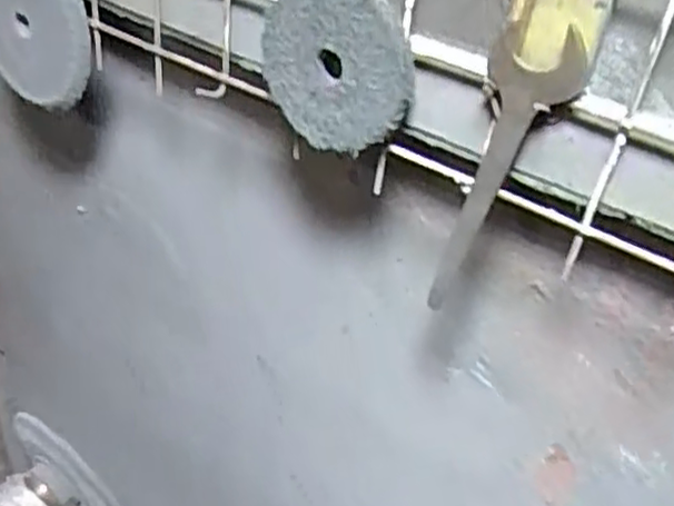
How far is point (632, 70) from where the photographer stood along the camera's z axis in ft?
1.137

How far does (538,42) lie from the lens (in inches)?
13.66

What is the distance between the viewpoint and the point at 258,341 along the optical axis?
64.8cm

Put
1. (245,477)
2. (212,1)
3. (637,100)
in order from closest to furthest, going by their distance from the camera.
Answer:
(637,100) → (212,1) → (245,477)

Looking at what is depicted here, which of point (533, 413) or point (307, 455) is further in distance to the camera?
point (307, 455)

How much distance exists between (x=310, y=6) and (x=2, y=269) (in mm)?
609

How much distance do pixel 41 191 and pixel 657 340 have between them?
1.826 feet

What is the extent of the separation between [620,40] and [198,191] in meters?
0.369

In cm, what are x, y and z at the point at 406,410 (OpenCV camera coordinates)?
(5.4, 12.4, 59.4)

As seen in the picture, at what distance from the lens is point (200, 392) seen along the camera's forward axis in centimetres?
73.4

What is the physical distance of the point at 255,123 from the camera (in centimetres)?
53.7

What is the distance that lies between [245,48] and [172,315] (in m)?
0.346

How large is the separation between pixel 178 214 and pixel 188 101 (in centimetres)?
11.1

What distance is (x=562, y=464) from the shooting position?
0.513 m

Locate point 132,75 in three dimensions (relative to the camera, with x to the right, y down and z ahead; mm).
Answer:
(-157, -136, 592)

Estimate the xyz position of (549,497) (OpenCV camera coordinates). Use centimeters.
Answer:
(14.9, 17.1, 53.2)

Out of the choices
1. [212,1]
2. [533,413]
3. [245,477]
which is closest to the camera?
[212,1]

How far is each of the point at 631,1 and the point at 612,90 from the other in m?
0.040

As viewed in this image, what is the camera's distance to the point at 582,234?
37.1 centimetres

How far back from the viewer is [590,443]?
0.489 metres

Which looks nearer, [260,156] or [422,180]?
[422,180]

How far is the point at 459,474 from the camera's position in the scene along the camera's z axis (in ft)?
1.923
